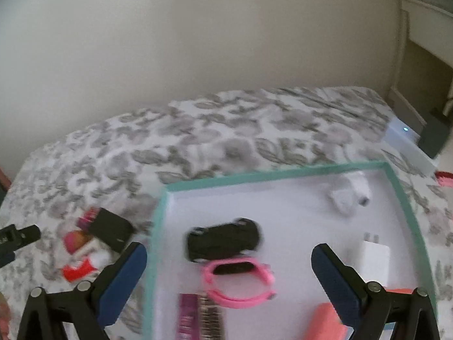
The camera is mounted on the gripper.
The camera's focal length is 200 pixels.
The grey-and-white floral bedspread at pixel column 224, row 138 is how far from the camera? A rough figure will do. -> 30 centimetres
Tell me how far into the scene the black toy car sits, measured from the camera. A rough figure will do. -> 18 centimetres
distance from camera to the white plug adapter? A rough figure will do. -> 14 centimetres
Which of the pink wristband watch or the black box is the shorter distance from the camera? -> The pink wristband watch
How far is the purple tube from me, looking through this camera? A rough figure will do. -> 15 centimetres
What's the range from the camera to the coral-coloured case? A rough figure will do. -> 11 centimetres
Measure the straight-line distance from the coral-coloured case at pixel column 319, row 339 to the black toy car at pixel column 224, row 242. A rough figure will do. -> 13 centimetres
